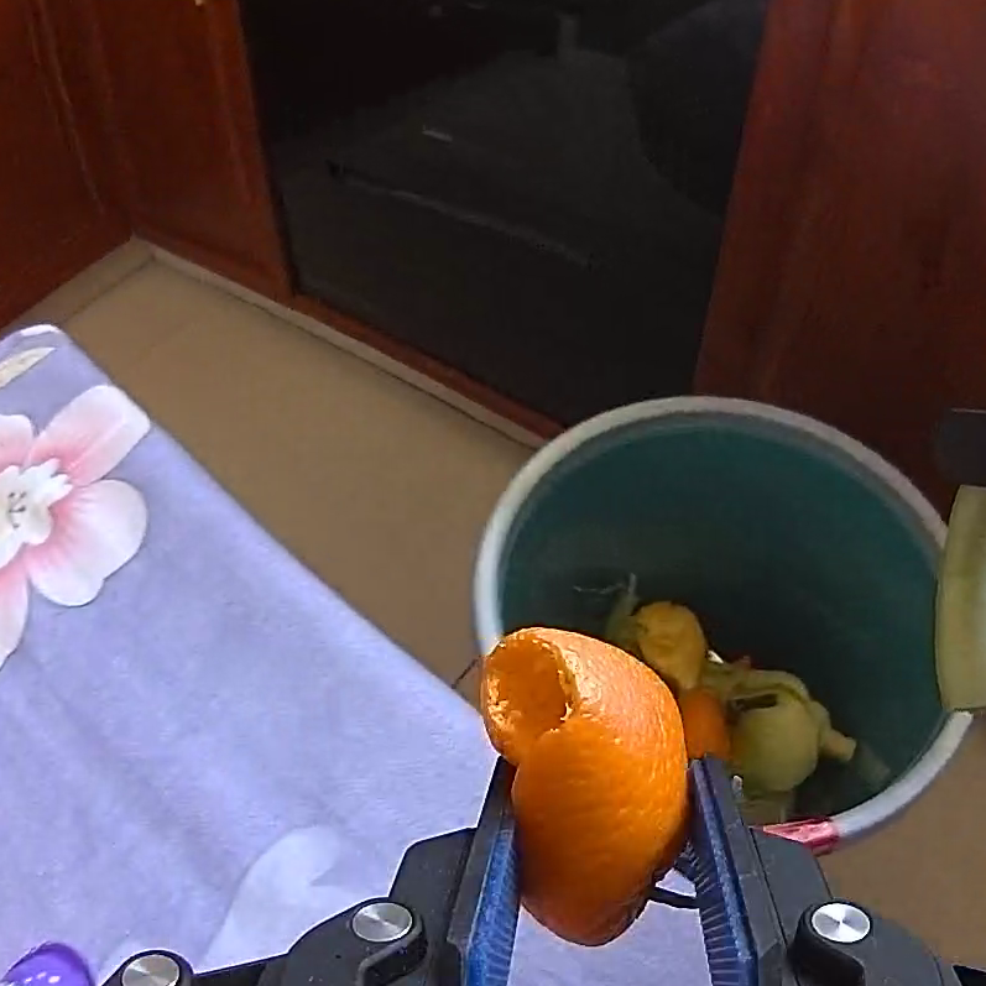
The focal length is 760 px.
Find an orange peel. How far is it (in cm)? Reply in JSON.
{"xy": [589, 767], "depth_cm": 9.7}
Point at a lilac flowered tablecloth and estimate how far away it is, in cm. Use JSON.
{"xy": [8, 730], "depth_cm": 20.8}
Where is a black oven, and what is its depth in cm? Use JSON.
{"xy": [502, 111], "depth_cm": 54.1}
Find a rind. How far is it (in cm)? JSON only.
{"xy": [975, 606], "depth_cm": 18.1}
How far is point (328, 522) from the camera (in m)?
0.859
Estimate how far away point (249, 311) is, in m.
1.054
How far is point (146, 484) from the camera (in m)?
0.272
